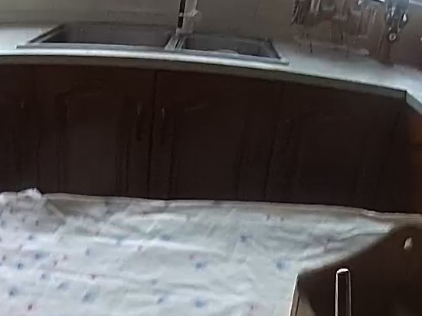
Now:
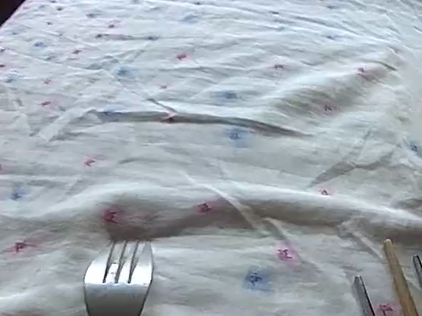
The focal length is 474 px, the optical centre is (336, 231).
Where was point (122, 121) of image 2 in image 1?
out of view
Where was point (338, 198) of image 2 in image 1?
out of view
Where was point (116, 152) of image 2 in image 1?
out of view
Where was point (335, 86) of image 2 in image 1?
out of view
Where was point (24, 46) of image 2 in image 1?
out of view
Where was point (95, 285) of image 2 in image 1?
out of view
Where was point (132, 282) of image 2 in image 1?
out of view
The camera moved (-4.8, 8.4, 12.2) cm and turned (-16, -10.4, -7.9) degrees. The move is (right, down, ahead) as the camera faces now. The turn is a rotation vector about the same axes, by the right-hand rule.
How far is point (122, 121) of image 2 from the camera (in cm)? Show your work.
Match in image 1: out of view, so can't triangulate
Depth by eye ≈ 25.1 cm
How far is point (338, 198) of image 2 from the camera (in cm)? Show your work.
Match in image 1: out of view, so can't triangulate
Depth by eye ≈ 24.4 cm
